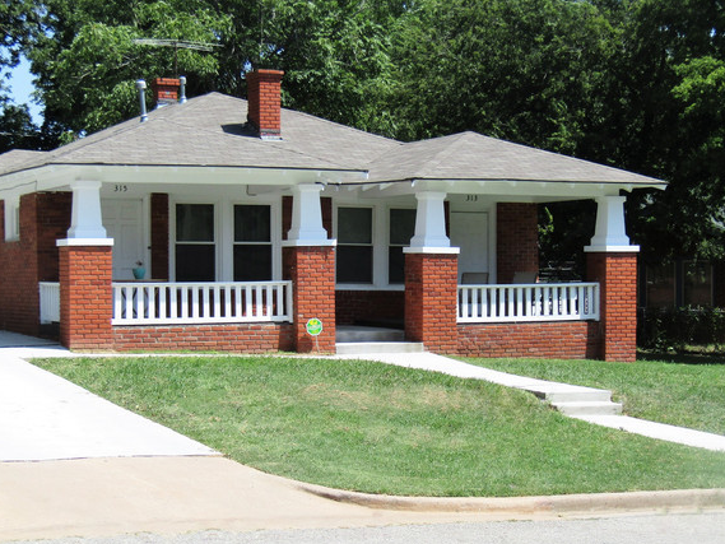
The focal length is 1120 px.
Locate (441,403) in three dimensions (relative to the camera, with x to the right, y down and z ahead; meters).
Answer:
(0.95, 1.58, 13.53)

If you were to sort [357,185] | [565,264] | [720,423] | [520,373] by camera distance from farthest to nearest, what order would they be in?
[565,264]
[357,185]
[520,373]
[720,423]

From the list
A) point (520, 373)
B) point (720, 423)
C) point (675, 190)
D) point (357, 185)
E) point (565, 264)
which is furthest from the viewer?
point (565, 264)

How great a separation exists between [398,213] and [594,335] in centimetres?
443

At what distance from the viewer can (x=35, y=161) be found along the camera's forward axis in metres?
18.6

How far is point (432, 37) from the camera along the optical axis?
32300mm

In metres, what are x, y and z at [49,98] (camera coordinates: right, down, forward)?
(-10.23, -5.65, 36.60)

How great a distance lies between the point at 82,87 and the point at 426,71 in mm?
10899

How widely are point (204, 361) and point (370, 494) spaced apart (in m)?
6.86

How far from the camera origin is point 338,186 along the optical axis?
1999 centimetres

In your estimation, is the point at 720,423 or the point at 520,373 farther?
the point at 520,373

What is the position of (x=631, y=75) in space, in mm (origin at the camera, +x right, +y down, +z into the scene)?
(6493, -4739, 27145)

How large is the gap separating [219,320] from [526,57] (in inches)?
578

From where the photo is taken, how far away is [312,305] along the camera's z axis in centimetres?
1817

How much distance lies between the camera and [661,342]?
2872 centimetres

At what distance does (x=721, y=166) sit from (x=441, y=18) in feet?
37.6

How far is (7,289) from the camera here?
70.5 feet

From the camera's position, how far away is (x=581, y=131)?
27.8 meters

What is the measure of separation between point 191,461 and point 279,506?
5.16ft

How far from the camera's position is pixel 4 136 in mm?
43998

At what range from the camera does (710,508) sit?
31.8ft

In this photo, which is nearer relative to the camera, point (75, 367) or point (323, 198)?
point (75, 367)

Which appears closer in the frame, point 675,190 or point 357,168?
point 357,168
